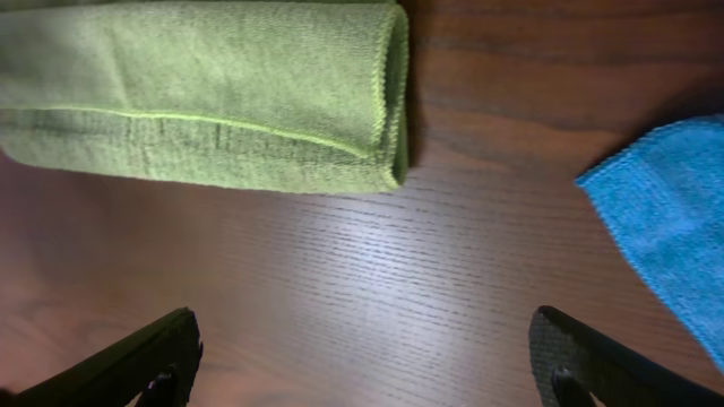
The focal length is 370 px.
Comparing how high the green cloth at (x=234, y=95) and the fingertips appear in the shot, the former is higher.
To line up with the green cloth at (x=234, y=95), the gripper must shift left.
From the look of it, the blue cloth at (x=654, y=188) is 13.9 cm from the camera.
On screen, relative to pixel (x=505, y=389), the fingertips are higher.
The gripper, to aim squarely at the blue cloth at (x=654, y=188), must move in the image up.
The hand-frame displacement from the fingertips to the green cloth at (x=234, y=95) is 6.6 cm to the left, 4.2 cm up and 12.7 cm forward.
